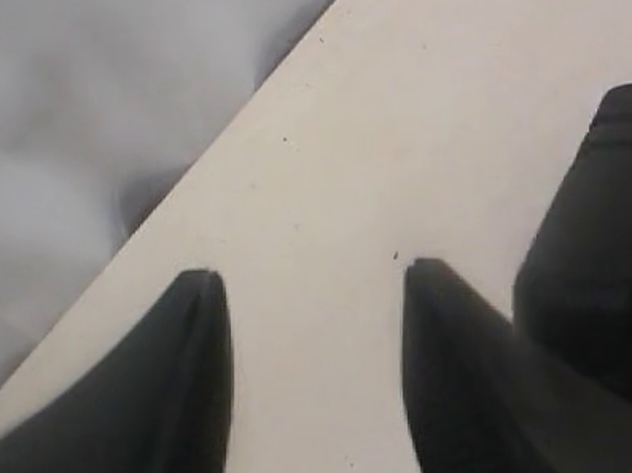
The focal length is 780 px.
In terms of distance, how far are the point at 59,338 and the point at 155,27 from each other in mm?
184

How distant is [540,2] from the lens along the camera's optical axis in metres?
0.424

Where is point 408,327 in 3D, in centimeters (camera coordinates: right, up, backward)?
(1.4, -1.3, -11.9)

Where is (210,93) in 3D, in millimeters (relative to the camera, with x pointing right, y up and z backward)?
(-65, 89, -478)

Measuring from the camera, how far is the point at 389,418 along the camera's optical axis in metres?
0.359

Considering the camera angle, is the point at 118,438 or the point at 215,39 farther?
the point at 215,39

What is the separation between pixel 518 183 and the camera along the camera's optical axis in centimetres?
38.1

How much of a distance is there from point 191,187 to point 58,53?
115 millimetres

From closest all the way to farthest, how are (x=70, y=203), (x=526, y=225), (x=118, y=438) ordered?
1. (x=118, y=438)
2. (x=526, y=225)
3. (x=70, y=203)

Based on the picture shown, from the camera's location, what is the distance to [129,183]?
0.472 metres

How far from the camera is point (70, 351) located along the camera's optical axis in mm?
447

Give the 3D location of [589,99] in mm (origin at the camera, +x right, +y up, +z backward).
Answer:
(135, 68, -385)

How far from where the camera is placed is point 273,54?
0.492m

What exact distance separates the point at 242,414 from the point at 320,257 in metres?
0.086

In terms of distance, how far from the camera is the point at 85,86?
412 mm

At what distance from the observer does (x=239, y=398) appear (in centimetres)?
39.3

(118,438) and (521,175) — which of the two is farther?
(521,175)

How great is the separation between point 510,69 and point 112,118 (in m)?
0.220

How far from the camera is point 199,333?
0.338ft

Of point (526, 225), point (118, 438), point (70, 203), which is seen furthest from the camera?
point (70, 203)

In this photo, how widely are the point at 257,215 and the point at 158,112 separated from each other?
0.289 feet

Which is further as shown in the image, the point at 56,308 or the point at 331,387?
the point at 56,308

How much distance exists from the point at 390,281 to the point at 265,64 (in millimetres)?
180
